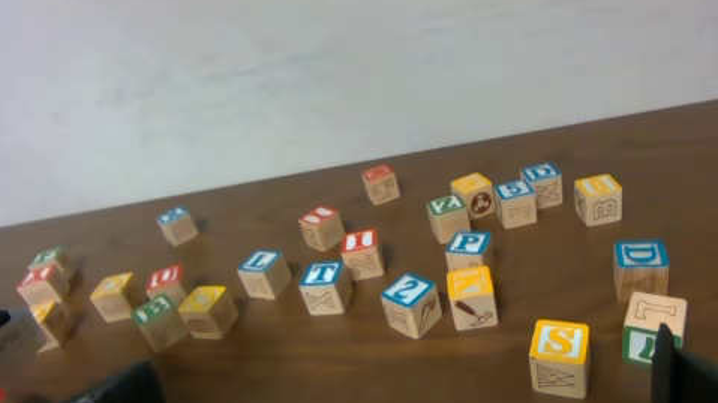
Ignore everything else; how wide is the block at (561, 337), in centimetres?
approximately 3.1 centimetres
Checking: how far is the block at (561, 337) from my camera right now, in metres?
approximately 0.274 metres
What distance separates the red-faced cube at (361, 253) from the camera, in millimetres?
approximately 401 millimetres
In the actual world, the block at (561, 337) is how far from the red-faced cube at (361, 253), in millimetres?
approximately 181 millimetres
